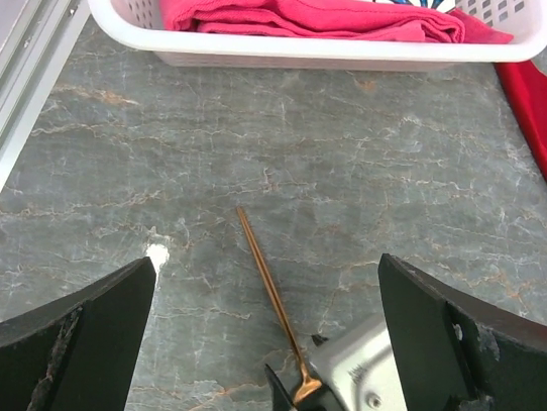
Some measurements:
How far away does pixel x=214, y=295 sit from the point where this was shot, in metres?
Approximately 0.340 metres
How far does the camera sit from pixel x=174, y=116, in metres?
Approximately 0.354 metres
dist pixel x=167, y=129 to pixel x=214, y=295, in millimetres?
Approximately 151 millimetres
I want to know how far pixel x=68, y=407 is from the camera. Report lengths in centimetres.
Approximately 8.5 centimetres
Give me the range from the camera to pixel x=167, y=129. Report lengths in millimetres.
Approximately 351 millimetres
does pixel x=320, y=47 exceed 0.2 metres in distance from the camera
Yes
